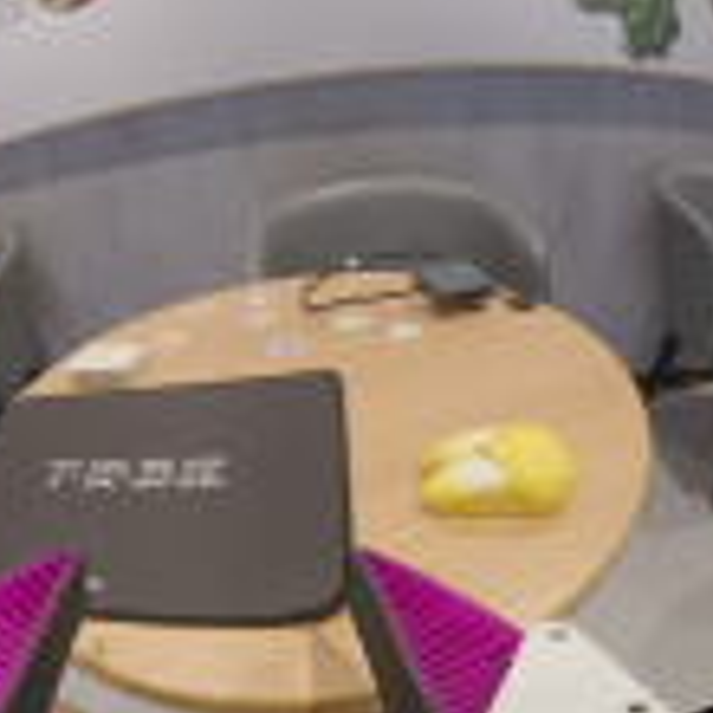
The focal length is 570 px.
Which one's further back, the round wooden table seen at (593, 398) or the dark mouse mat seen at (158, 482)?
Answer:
round wooden table
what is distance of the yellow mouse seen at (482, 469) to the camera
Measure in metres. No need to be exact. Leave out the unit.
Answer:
0.31
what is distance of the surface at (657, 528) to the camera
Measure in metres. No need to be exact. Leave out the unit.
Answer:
1.30
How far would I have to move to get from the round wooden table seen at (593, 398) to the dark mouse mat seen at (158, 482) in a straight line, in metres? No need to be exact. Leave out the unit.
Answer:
0.33
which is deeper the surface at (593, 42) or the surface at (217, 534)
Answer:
surface at (593, 42)
